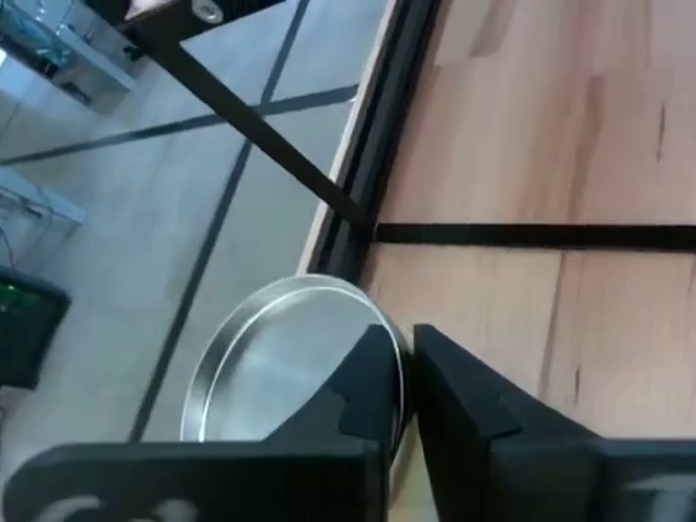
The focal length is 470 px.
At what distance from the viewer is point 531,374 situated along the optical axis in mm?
170

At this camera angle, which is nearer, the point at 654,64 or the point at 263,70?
the point at 654,64

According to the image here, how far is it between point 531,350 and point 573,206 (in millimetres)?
59

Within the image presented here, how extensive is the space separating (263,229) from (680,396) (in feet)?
4.255

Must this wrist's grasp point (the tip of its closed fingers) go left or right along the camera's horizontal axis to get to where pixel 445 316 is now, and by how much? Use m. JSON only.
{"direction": "right", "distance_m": 0.028}

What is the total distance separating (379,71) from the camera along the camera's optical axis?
0.853 feet

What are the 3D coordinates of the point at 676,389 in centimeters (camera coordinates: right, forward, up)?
(10.4, 14.4, -4.1)

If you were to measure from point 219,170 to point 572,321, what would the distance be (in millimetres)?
1587

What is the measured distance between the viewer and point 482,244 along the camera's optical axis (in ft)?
0.653

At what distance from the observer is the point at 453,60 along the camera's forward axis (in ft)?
0.807

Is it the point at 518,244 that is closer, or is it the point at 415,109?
the point at 518,244

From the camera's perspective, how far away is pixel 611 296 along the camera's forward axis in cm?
16.4

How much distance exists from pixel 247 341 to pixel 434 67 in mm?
189

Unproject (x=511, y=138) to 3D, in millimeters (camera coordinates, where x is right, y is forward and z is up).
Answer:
(73, 210, 55)

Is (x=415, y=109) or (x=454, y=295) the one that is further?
(x=415, y=109)

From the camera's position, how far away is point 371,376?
7.8 centimetres

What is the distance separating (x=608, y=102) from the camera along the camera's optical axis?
0.626ft

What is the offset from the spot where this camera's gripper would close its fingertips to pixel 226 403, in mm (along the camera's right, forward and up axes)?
(-46, 19, -19)

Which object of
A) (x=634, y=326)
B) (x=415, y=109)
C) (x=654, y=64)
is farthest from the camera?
(x=415, y=109)

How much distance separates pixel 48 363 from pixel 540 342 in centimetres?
203.0

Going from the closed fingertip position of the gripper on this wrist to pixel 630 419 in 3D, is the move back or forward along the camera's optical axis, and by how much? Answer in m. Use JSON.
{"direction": "forward", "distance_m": 0.039}

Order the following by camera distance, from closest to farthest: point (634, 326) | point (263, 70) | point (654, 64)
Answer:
point (634, 326) < point (654, 64) < point (263, 70)

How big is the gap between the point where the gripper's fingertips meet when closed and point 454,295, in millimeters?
94

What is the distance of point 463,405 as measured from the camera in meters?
0.068

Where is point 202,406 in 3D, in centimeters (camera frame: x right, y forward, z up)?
(-4.0, 12.9, -4.0)

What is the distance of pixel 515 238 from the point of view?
0.192m

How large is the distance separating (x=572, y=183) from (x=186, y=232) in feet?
5.078
